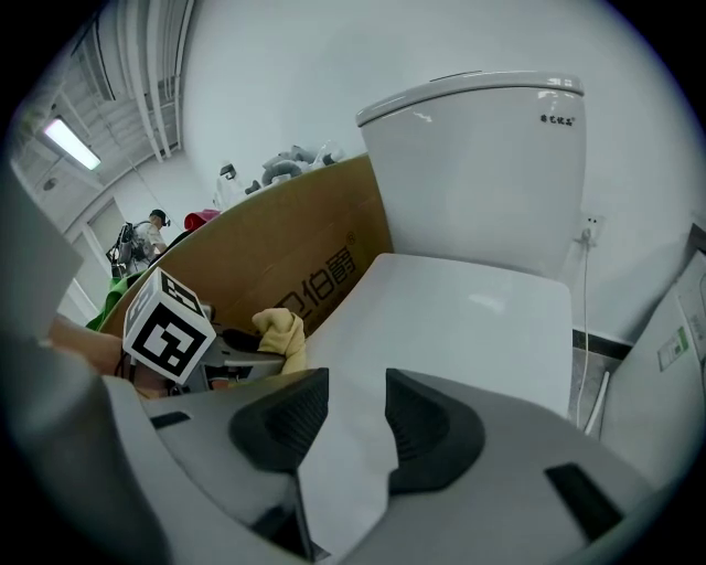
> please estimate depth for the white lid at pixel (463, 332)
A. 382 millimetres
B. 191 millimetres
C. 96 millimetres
B. 191 millimetres
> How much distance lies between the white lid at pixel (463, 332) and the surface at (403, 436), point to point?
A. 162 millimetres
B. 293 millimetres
A. 162 millimetres
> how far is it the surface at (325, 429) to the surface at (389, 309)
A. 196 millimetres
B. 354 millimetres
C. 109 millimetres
A. 196 millimetres
